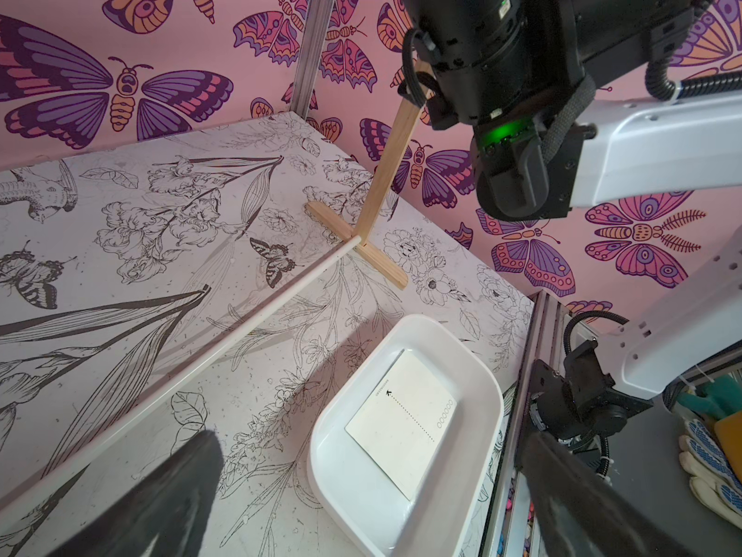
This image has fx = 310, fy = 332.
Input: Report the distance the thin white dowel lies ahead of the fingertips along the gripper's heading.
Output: 8.1 centimeters
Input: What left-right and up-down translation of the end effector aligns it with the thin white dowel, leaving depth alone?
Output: 26.4 centimeters to the left / 16.6 centimeters down
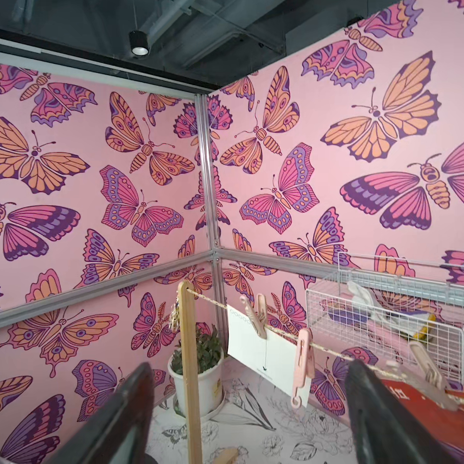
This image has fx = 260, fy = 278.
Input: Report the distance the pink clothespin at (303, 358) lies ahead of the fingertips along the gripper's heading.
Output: 14.1 centimeters
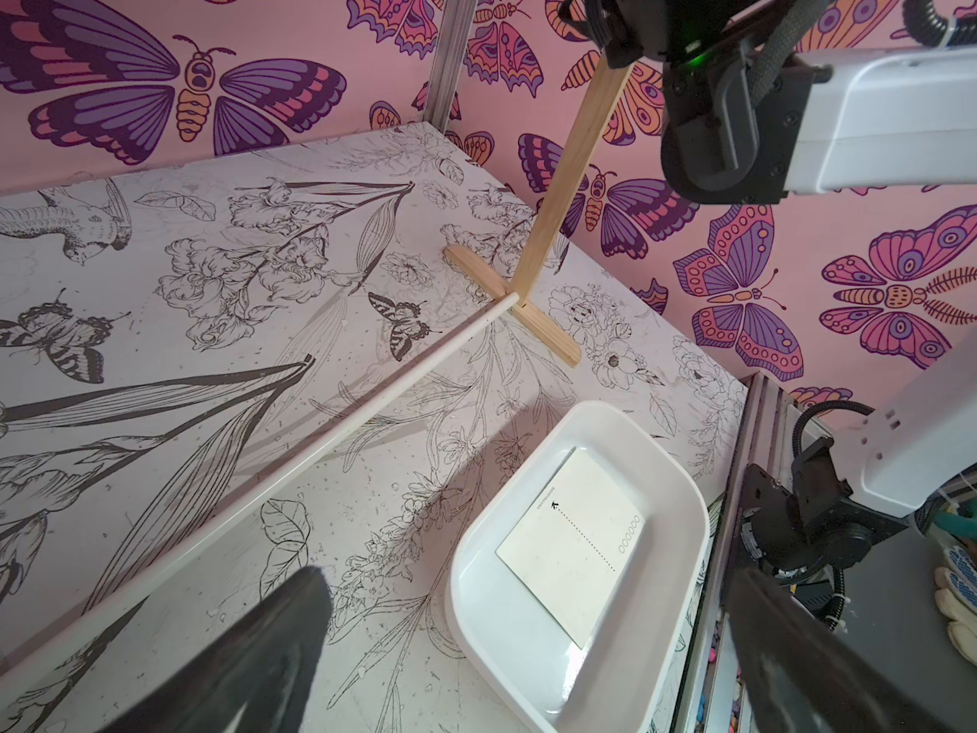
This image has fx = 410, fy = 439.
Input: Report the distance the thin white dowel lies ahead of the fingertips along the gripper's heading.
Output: 37.3 centimeters
